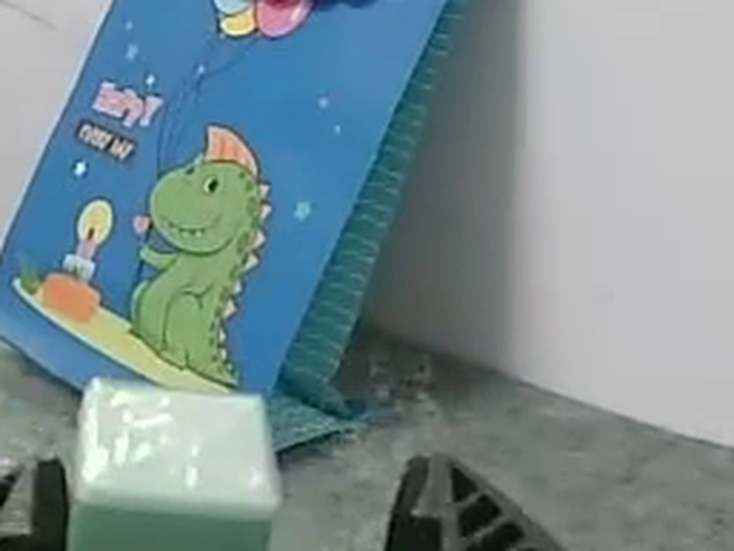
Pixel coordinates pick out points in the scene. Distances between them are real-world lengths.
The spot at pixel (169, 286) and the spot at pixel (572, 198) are 16.9cm apart.
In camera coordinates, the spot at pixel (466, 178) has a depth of 57.0cm.
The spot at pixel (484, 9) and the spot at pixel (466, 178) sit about 7.4cm from each other.
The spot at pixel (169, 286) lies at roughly 54.1cm from the camera.
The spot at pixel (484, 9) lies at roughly 53.8cm from the camera.
